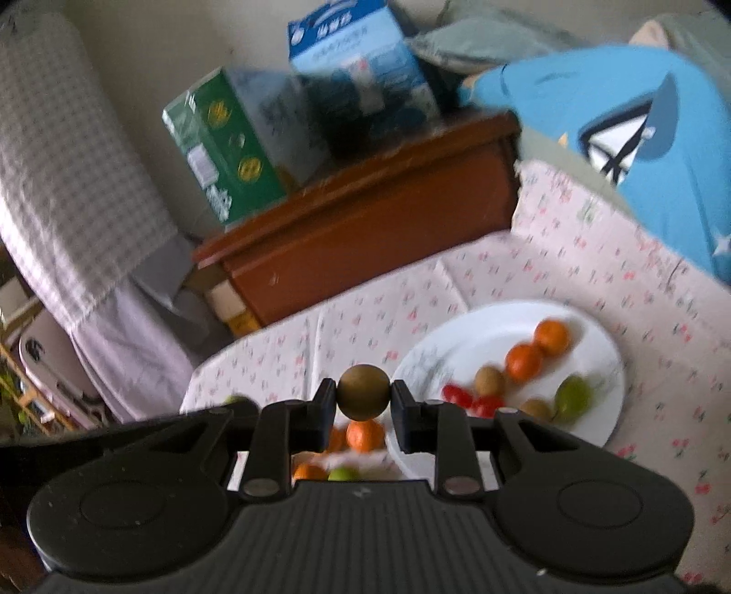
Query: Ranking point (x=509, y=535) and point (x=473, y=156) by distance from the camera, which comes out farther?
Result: Point (x=473, y=156).
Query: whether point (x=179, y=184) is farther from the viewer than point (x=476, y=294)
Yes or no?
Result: Yes.
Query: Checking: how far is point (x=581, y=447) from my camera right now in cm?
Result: 6.1 cm.
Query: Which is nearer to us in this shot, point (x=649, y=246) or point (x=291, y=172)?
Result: Point (x=649, y=246).
